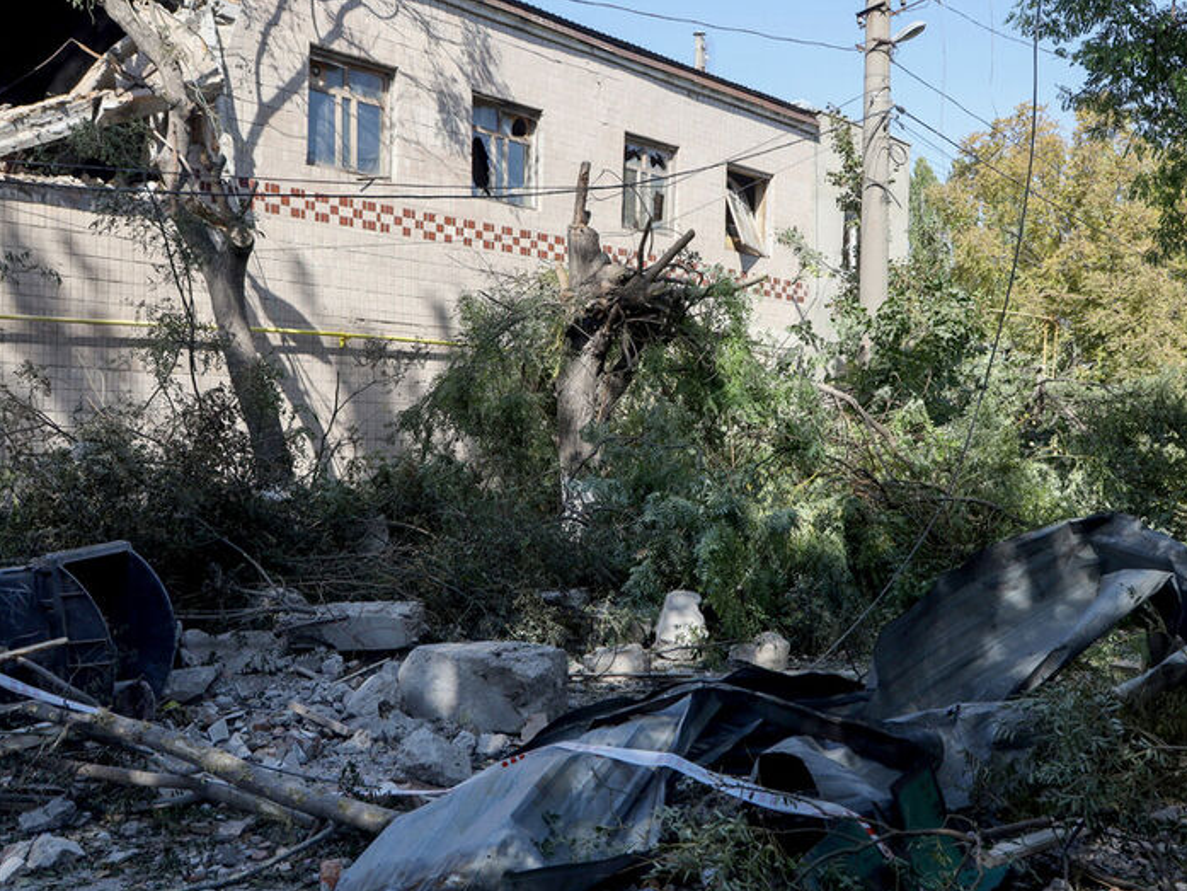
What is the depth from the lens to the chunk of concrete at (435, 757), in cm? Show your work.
Edge pixels: (398, 758), (471, 758)
Actual size across the line of sight ≈ 30.9 cm
Size in pixels = 471 - 398 = 73 px
Focal length ≈ 1200 px
Distance = focal length · actual size / size in pixels = 1200 · 30.9 / 73 = 507.9 cm
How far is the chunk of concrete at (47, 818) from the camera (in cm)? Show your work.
Edge pixels: (20, 830), (75, 804)
Actual size across the line of sight ≈ 24.4 cm
Size in pixels = √((75 - 20)² + (830 - 804)²) = 61 px
Distance = focal length · actual size / size in pixels = 1200 · 24.4 / 61 = 480.0 cm
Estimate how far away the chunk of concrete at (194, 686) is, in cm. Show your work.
Edge pixels: (165, 684), (217, 679)
Actual size across the line of sight ≈ 28.6 cm
Size in pixels = √((217 - 165)² + (684 - 679)²) = 52 px
Distance = focal length · actual size / size in pixels = 1200 · 28.6 / 52 = 660.0 cm
